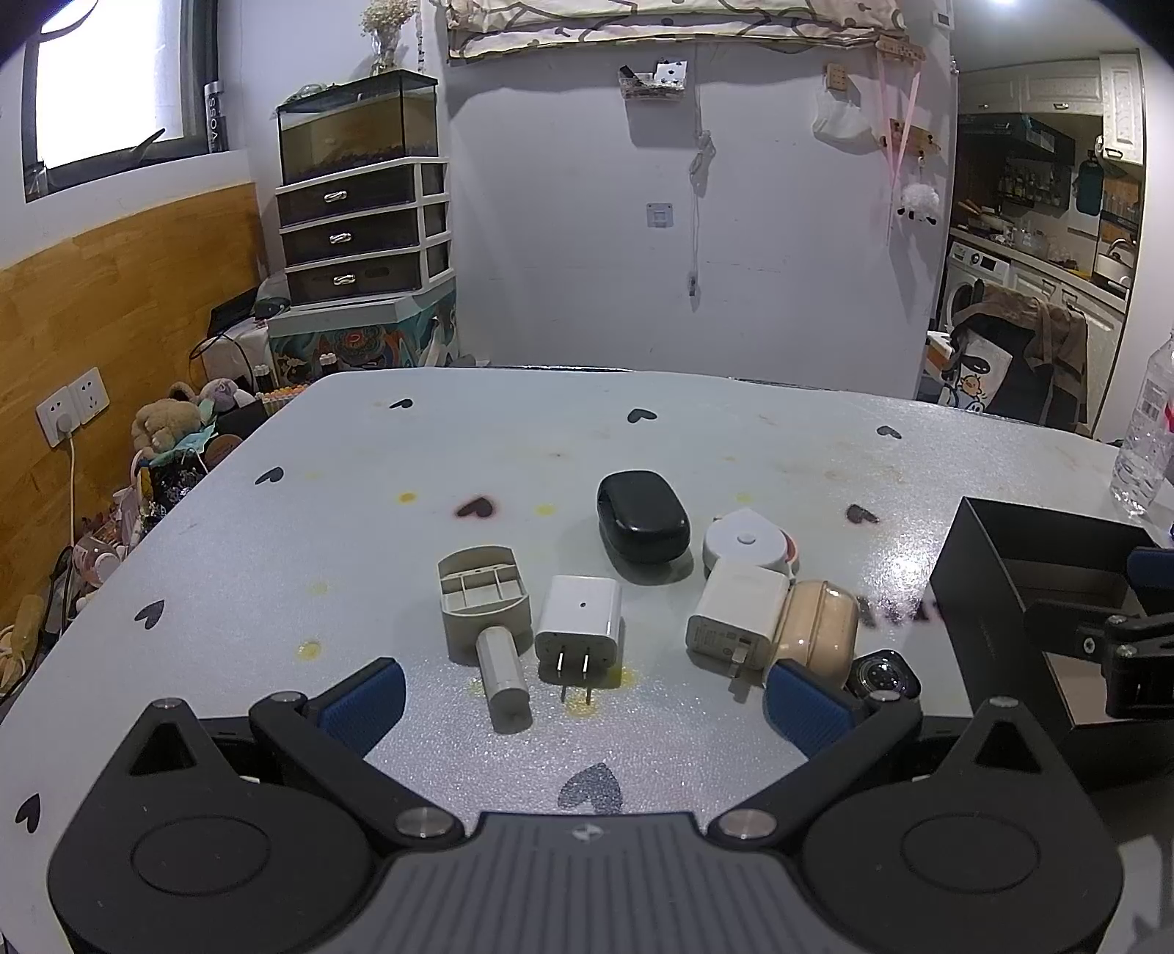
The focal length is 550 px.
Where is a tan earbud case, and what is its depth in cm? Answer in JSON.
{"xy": [817, 628], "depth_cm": 24.0}
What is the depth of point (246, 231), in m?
1.02
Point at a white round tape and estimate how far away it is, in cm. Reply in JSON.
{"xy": [745, 545], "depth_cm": 31.7}
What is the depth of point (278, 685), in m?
0.26
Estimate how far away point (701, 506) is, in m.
0.39
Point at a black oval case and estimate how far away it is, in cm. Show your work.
Location: (644, 514)
Edges: (601, 527), (684, 509)
Span in pixels = √((684 - 601)² + (527 - 509)²) = 85 px
Actual span ≈ 5.3 cm
Depth = focal length · actual span / span in pixels = 550 · 5.3 / 85 = 34.3 cm
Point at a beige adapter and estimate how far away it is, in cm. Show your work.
Location: (485, 610)
Edges: (441, 610), (527, 594)
Span in pixels = √((527 - 441)² + (610 - 594)²) = 87 px
Actual span ≈ 4.9 cm
Depth = focal length · actual span / span in pixels = 550 · 4.9 / 87 = 31.0 cm
